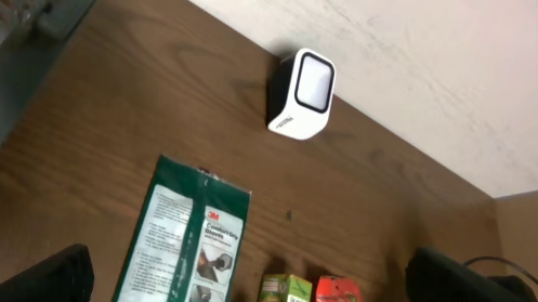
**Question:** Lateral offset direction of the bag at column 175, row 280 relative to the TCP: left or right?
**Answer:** left

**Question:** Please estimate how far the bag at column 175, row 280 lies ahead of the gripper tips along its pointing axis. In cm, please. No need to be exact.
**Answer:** 21 centimeters

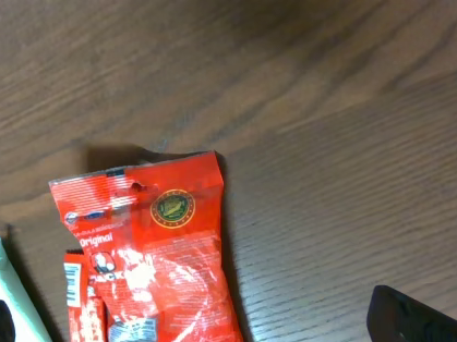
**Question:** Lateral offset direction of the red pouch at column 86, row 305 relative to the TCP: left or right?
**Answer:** left

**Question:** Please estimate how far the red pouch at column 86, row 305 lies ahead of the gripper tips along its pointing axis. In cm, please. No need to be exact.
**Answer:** 14 centimeters

